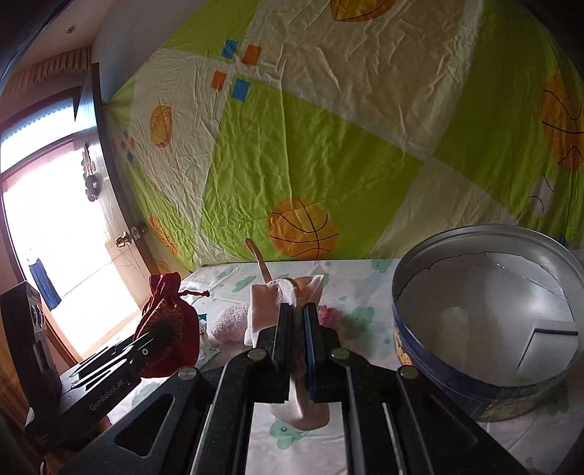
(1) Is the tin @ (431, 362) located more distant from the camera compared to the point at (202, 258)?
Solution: Nope.
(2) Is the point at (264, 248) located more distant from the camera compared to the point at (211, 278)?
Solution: Nope.
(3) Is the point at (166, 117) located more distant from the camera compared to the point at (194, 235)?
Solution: Nope.
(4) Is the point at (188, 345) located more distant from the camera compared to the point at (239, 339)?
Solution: Nope.
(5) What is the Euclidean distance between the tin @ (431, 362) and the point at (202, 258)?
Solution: 67.4 cm.
